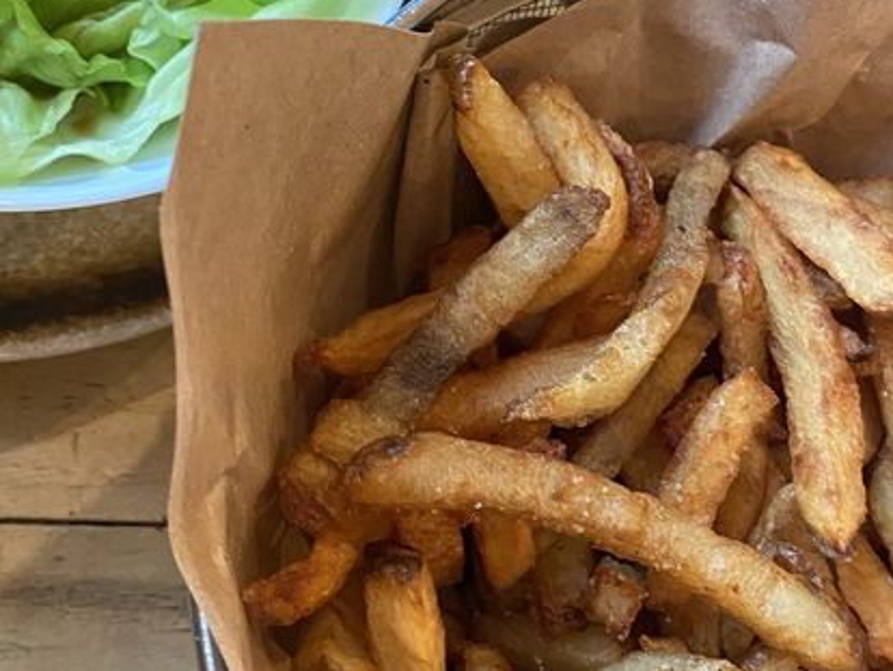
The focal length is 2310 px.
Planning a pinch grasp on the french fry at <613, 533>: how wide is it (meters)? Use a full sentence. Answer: The french fry at <613, 533> has a width of 0.010 meters.
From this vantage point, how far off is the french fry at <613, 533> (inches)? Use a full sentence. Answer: The estimated depth of the french fry at <613, 533> from the camera is 15.0 inches.
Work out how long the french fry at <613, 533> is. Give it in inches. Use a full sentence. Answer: The length of the french fry at <613, 533> is about 3.4 inches.
